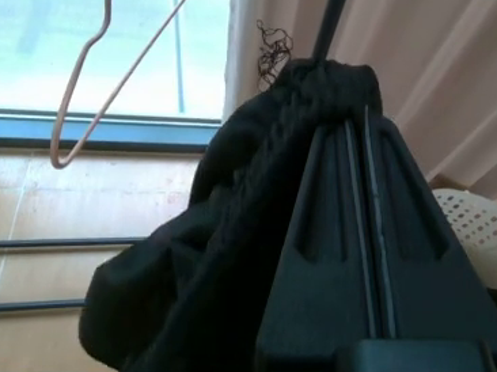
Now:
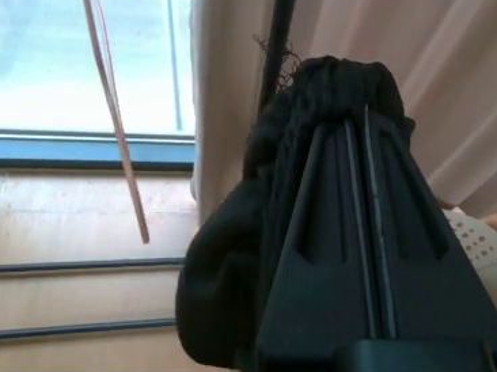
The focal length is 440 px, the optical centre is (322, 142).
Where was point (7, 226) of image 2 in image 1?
[34, 203]
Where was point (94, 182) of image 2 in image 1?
[116, 163]
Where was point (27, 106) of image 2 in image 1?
[51, 88]
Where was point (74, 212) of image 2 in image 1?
[97, 191]
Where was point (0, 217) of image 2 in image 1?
[27, 195]
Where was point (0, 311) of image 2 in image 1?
[30, 284]
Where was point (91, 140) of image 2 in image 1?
[113, 122]
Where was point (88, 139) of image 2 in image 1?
[110, 121]
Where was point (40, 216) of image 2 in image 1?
[65, 194]
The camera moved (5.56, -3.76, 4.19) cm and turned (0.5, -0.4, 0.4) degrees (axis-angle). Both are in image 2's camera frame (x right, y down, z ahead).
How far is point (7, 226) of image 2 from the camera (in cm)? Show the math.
In image 1: (34, 203)
Lens distortion: too large to triangulate
Depth ≈ 111.2 cm
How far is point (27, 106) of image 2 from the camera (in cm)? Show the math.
In image 1: (51, 88)
Lens distortion: small
Without the rotation = (51, 88) rotated by (-0.5, 0.4, -0.4) degrees = (55, 94)
Parallax in x = 55 - 27 = 28 px
Pixels from centre = 55 - 322 = -267 px
Depth = (focal length × move right - pixels from centre × move ahead) / parallax = (440 × 5.56 - (-267) × 4.19) / 28 = (2446.4 - (-1118.73)) / 28 = 3565.13 / 28 = 127.3 cm
